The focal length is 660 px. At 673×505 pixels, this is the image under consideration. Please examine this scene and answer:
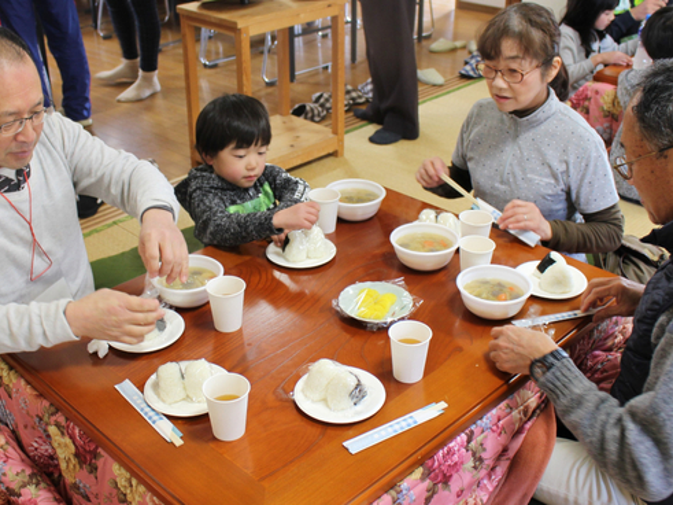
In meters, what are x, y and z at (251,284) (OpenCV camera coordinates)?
(-0.19, 0.07, 1.51)

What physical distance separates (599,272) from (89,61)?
201 inches

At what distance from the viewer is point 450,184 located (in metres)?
1.90

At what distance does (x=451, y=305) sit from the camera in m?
1.44

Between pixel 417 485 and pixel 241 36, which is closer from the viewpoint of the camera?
pixel 417 485

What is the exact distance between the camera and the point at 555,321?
4.53ft

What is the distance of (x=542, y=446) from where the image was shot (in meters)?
1.30

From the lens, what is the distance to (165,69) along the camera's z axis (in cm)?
539

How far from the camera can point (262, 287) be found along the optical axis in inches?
59.0

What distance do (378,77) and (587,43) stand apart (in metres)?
1.24

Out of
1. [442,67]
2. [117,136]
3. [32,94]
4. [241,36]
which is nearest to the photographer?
[32,94]

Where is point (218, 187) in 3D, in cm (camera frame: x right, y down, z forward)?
(-32, -18, 183)

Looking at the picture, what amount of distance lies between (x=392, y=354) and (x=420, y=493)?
24cm

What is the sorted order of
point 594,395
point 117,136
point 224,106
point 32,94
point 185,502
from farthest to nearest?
point 117,136 > point 224,106 > point 32,94 > point 594,395 > point 185,502

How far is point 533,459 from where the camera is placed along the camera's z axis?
4.25ft

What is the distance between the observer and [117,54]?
5.76 metres

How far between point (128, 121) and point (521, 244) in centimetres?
338

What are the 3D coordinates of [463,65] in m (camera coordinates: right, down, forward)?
(1.06, -1.55, 5.51)

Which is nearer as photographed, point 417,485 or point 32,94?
point 417,485

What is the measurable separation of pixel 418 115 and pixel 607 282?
3.07m

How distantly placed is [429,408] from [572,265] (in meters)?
0.66

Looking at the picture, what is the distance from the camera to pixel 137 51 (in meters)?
5.19

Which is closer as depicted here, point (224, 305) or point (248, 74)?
point (224, 305)
